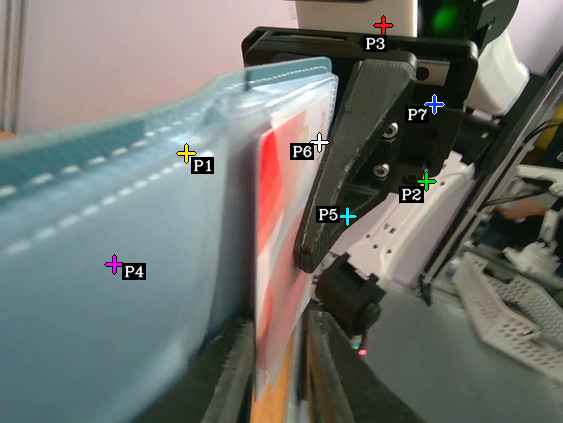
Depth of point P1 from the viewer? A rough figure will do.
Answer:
62 mm
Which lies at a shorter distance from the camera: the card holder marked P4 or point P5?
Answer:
the card holder marked P4
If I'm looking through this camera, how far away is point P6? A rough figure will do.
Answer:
109 mm
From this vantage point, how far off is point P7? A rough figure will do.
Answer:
145 mm
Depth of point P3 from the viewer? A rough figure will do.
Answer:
143 mm
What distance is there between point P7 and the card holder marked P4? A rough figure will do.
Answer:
140 mm
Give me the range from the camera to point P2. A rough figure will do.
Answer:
439 mm
